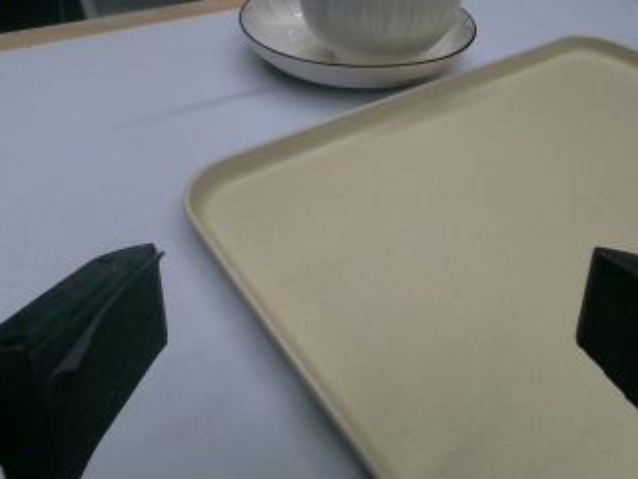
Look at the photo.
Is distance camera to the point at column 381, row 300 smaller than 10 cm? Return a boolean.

False

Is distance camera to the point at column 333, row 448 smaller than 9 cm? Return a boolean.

False

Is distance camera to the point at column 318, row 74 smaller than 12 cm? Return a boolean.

False

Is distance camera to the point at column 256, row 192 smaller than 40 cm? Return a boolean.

True

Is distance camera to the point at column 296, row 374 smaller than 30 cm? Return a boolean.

True

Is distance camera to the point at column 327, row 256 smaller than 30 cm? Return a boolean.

True

